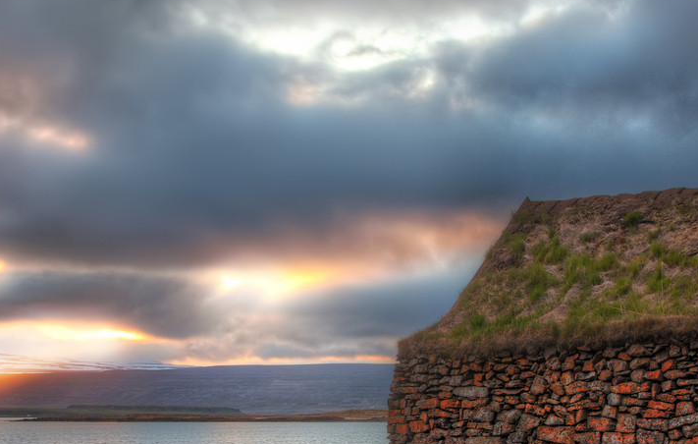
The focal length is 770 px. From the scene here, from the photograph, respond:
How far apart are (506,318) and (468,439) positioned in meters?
4.13

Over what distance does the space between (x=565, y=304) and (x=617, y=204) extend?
574cm

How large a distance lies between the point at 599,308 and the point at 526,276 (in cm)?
462

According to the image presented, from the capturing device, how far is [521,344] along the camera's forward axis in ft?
74.3

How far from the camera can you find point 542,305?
24808mm

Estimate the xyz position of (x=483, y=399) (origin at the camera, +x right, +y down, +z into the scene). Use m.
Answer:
(4.21, 5.56, 23.46)

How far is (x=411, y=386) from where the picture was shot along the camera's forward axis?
25.7 metres

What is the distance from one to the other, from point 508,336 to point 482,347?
888 mm

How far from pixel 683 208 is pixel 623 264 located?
3062 millimetres

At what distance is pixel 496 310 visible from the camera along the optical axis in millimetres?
25856

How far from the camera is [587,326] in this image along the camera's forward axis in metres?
21.6

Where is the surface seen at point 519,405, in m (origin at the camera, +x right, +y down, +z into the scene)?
(5.17, 5.55, 22.66)

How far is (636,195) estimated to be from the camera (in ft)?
91.0

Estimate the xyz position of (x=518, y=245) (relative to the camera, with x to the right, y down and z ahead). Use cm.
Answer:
(639, 96, 2884)

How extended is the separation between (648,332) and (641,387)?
148cm

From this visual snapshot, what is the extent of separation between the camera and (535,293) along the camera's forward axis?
25.7 metres

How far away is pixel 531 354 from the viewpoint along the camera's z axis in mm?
22553

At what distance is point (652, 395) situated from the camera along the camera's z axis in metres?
19.8
